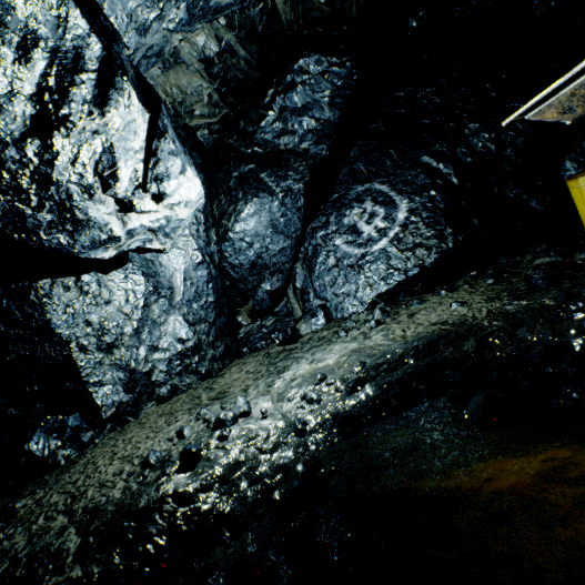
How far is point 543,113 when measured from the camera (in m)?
2.38

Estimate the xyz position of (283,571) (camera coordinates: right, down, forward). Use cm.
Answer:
(-7, 200, 267)

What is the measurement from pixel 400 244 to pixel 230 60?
522 centimetres

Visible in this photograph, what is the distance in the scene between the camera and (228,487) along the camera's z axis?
146 inches

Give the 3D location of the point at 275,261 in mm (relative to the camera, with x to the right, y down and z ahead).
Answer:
(-424, -789, 8799)

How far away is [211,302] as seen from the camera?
7910mm

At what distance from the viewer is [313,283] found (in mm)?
8742

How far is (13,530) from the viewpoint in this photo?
12.7 feet

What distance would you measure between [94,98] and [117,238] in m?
1.58

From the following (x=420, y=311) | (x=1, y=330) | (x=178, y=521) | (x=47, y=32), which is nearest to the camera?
(x=47, y=32)

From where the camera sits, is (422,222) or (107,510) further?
(422,222)

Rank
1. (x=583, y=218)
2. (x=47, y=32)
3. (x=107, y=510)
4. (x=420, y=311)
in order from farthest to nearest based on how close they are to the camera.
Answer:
(x=583, y=218)
(x=420, y=311)
(x=107, y=510)
(x=47, y=32)

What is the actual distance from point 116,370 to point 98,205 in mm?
3432

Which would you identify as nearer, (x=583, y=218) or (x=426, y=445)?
(x=426, y=445)

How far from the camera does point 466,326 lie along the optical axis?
525cm

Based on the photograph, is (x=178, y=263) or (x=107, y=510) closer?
(x=107, y=510)

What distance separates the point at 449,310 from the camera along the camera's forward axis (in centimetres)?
624

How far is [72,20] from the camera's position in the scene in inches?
98.4

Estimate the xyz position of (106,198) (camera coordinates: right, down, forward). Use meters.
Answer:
(-1.99, -1.01, 3.68)

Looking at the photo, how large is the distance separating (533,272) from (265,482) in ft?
18.2

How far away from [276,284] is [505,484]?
6.89 metres

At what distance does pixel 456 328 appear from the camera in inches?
210

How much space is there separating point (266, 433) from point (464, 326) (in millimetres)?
3188
